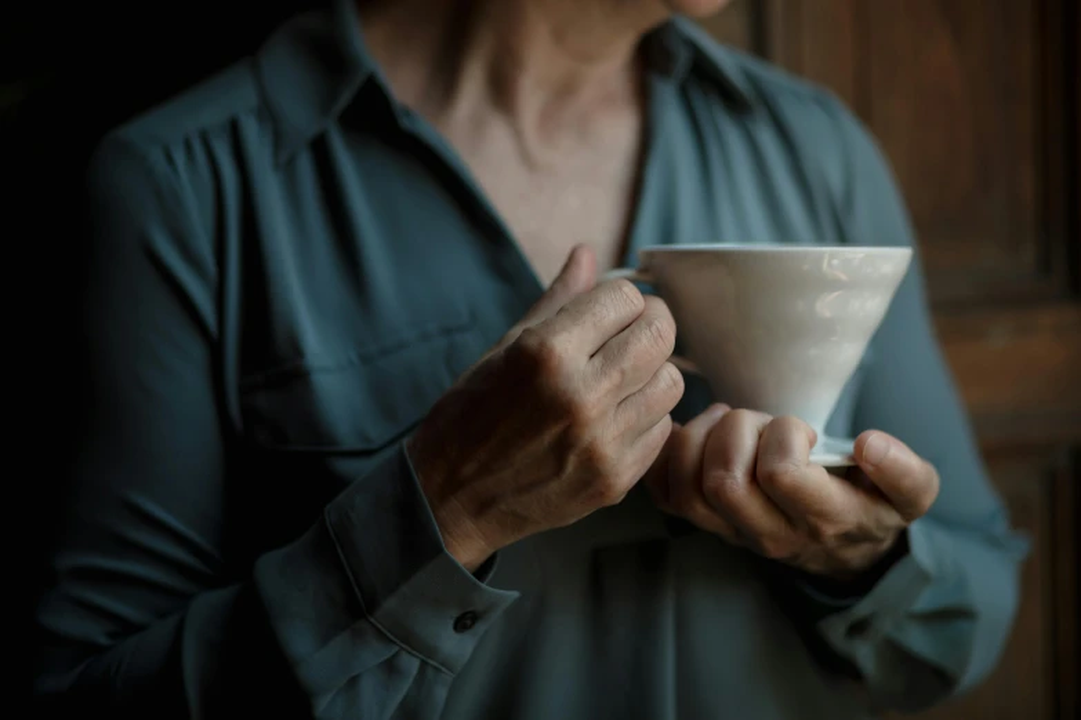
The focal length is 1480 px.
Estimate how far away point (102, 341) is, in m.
0.625
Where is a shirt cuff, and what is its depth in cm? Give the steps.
Pixel: (412, 567)
Edges: (356, 482), (467, 658)
Span in the image = √((467 − 356)² + (658 − 482)²) = 208 px
Real span ≈ 8.1 cm
Depth = focal length × real span ÷ span in the image = 1480 × 8.1 ÷ 208 = 57.6 cm
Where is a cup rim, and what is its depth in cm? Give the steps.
Pixel: (773, 248)
Edges: (641, 248), (911, 248)
Span in the image = 911 − 641 = 270 px
Real span ≈ 10.1 cm
Depth = focal length × real span ÷ span in the image = 1480 × 10.1 ÷ 270 = 55.4 cm
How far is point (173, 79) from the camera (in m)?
0.803
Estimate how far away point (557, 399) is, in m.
0.531
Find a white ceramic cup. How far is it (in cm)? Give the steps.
Pixel: (775, 320)
Edges: (606, 276), (866, 345)
Span in the image = √((866 − 606)² + (345 − 276)²) = 269 px
Real span ≈ 10.3 cm
Depth = focal length × real span ÷ span in the image = 1480 × 10.3 ÷ 269 = 56.7 cm
